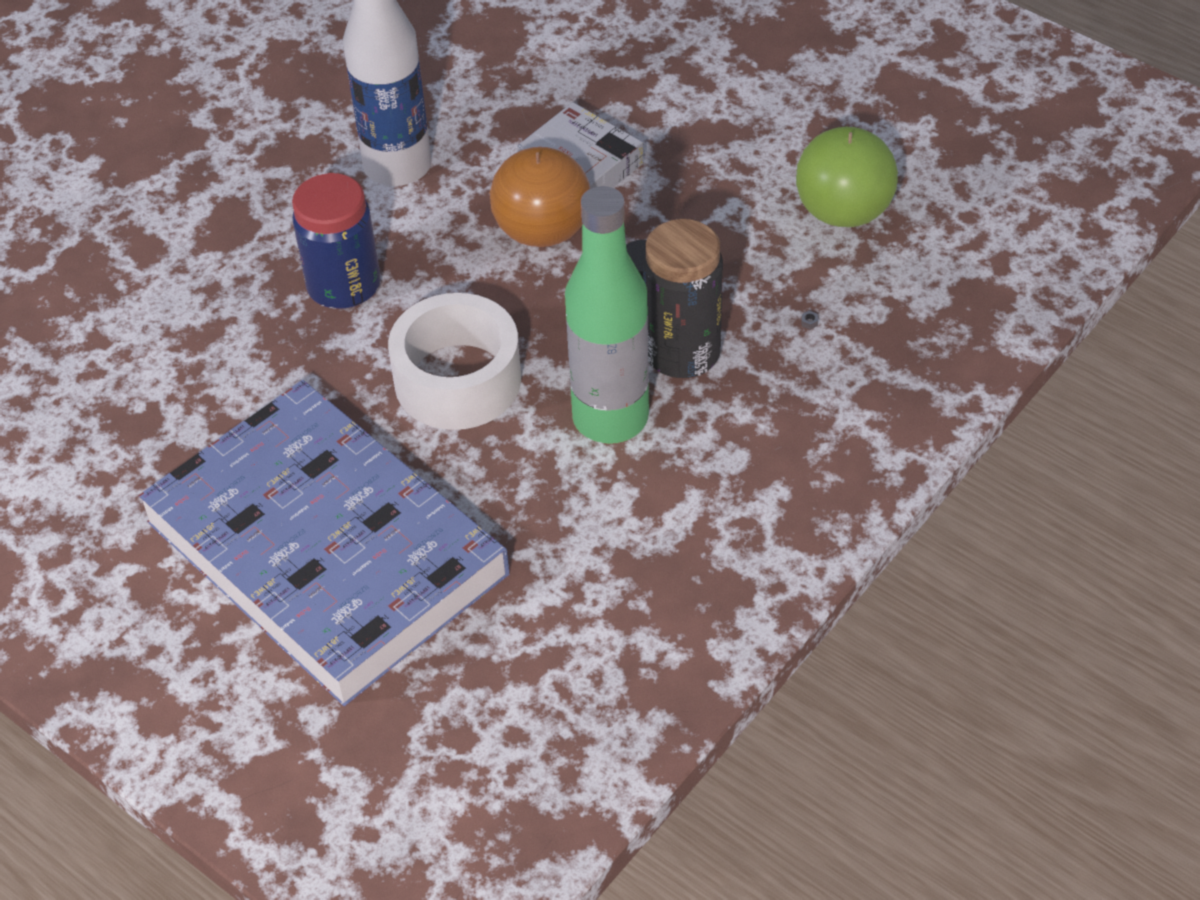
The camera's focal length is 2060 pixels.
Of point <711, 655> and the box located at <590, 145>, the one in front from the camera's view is point <711, 655>.
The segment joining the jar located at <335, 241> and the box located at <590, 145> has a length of 0.26 m.
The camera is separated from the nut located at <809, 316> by 1.67 m.
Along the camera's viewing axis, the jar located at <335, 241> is 1.62 m out.
